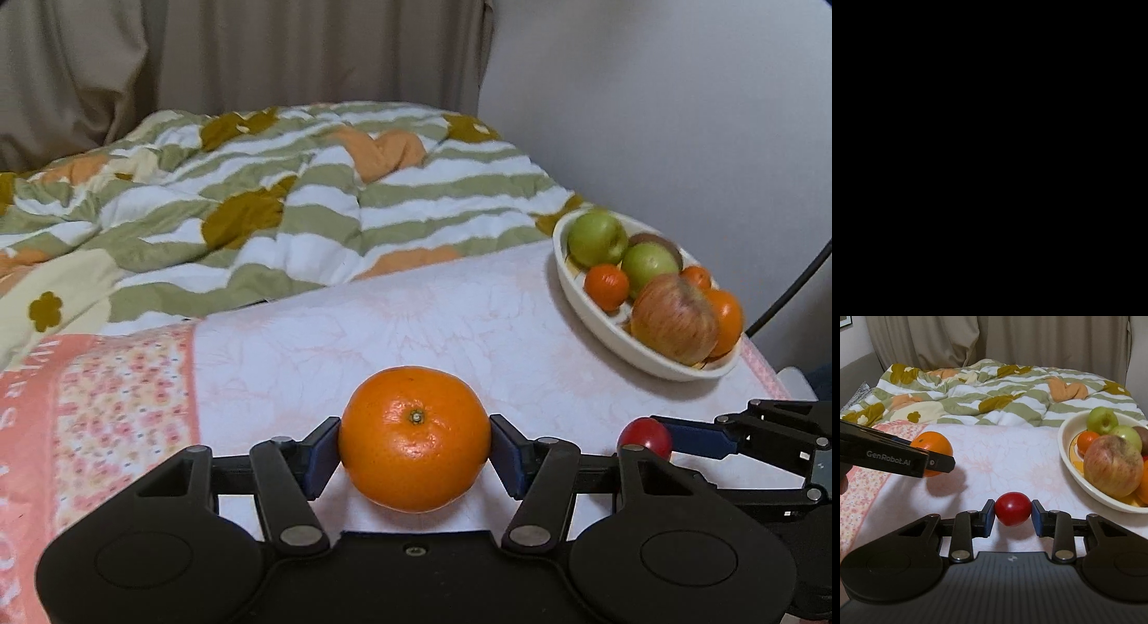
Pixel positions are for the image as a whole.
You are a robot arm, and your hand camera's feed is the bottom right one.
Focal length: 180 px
From the camera's point of view, is the kiwi near <1145, 442> or the tomato near <1013, 508> farther away? The kiwi.
From the camera, how far is the tablecloth near <1009, 463>? I'd say 0.245 m.
open gripper how much for the tomato near <1013, 508>? About 0.029 m.
